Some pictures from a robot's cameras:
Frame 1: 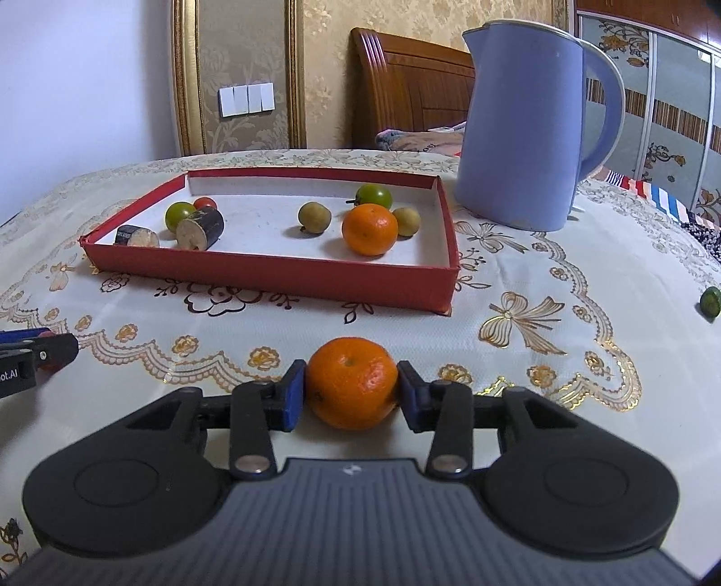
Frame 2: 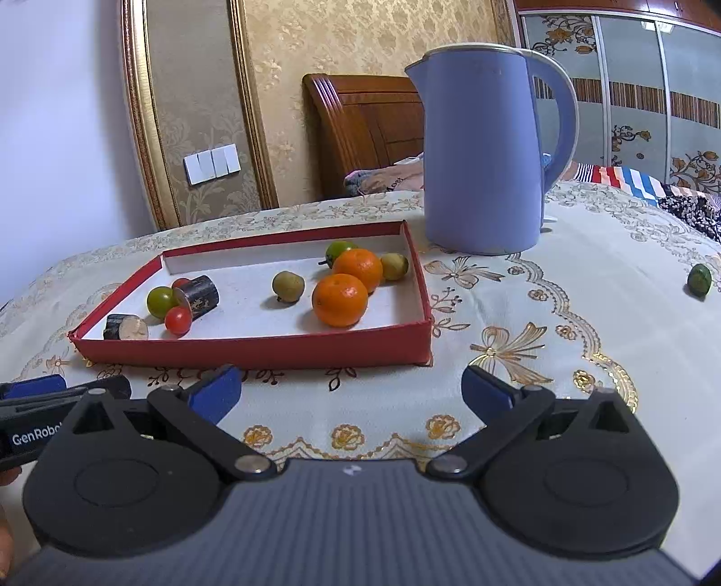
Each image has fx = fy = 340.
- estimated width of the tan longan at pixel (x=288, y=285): 3.0 cm
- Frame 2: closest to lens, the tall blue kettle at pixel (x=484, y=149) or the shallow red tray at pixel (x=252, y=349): The shallow red tray
